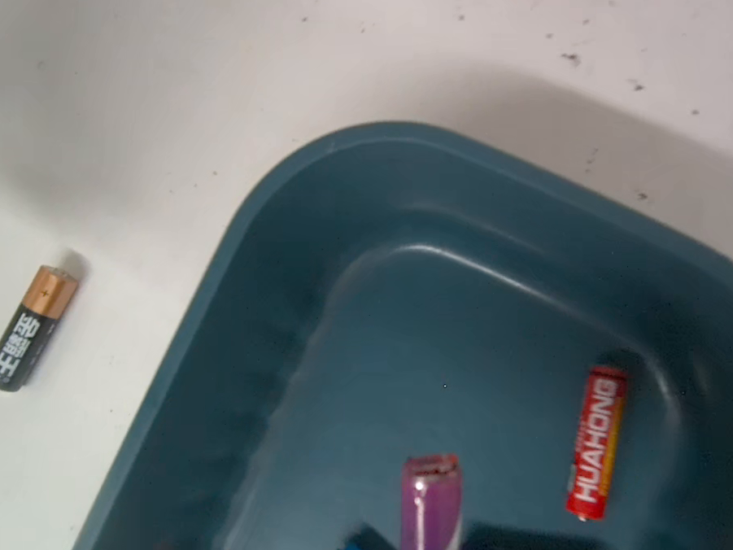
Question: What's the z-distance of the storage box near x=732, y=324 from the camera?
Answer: 0.138 metres.

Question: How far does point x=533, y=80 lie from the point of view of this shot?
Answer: 0.216 metres.

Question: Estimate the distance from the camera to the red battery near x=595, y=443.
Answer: 0.174 metres.

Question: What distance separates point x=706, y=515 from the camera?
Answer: 0.152 metres.

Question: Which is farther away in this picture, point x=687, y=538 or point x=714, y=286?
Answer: Point x=687, y=538.

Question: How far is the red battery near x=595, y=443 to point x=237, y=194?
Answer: 0.162 metres.

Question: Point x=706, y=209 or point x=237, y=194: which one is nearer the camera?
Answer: Point x=706, y=209.

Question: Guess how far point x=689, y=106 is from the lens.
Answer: 0.202 metres.

